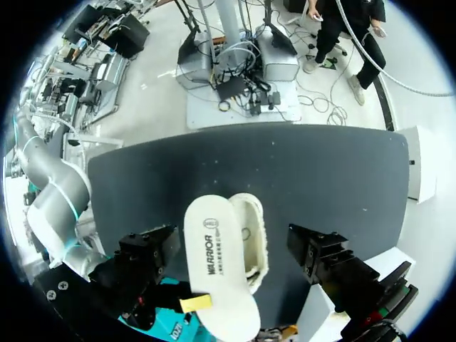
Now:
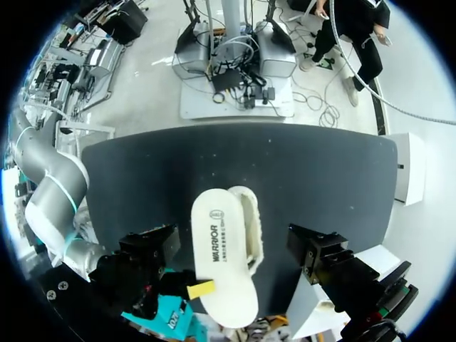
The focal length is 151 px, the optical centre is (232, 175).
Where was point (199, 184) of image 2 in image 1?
[202, 192]
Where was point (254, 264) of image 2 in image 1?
[259, 276]
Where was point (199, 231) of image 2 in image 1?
[193, 241]
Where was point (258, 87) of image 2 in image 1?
[264, 93]
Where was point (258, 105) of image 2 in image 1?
[264, 110]
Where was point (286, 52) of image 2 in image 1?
[288, 54]
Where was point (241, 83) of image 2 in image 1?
[246, 90]
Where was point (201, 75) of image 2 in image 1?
[205, 84]
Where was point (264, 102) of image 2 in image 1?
[270, 108]
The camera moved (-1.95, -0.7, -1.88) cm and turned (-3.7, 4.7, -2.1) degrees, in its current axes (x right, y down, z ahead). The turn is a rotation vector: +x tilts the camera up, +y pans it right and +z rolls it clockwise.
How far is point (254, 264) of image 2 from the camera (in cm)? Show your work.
Match in image 1: (259, 276)
Lens distortion: too large to triangulate
Estimated depth ≈ 25.1 cm
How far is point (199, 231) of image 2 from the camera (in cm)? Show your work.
Match in image 1: (193, 241)
Lens distortion: too large to triangulate
Estimated depth ≈ 17.5 cm
